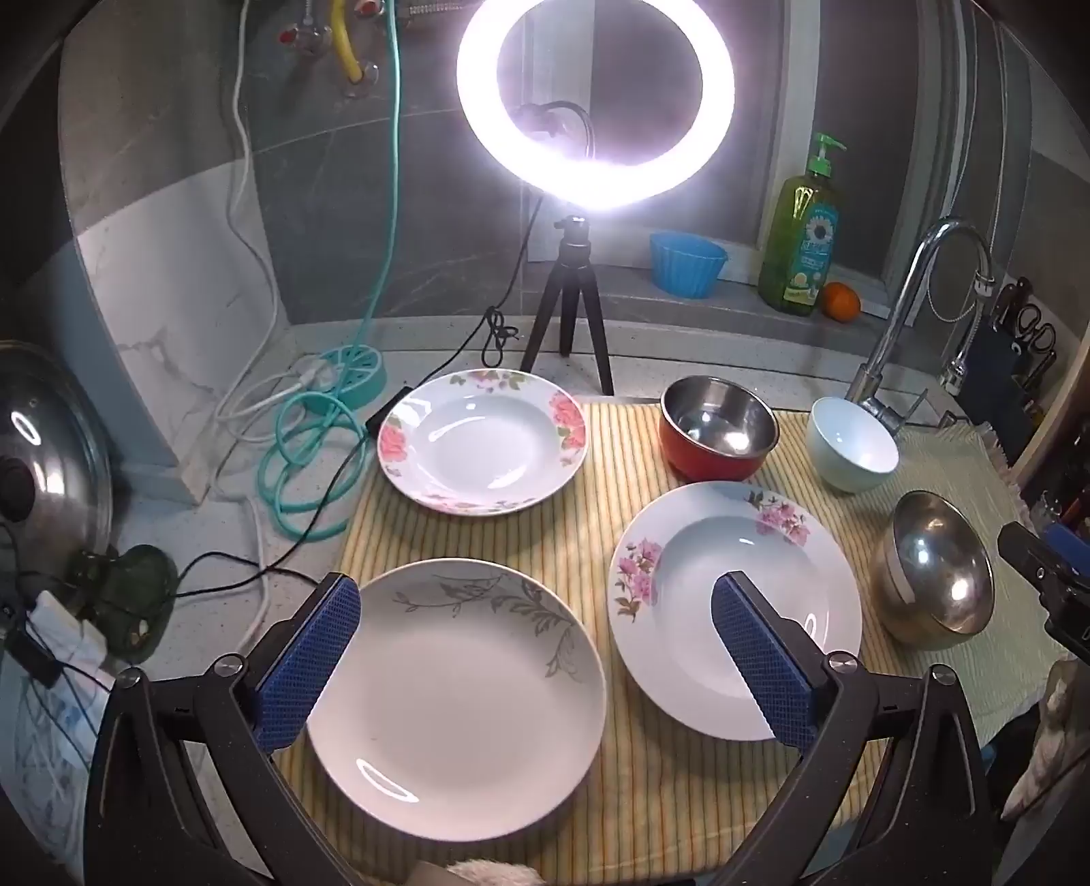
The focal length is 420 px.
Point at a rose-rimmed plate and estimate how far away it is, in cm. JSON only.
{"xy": [478, 441], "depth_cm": 37.3}
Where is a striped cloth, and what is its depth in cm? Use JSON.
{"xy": [667, 798], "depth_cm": 17.3}
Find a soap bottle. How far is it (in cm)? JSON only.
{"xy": [804, 219], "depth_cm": 40.4}
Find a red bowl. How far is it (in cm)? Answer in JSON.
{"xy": [717, 432], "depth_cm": 36.7}
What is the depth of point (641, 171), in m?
0.31
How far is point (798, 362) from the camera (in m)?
0.53
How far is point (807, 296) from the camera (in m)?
0.48
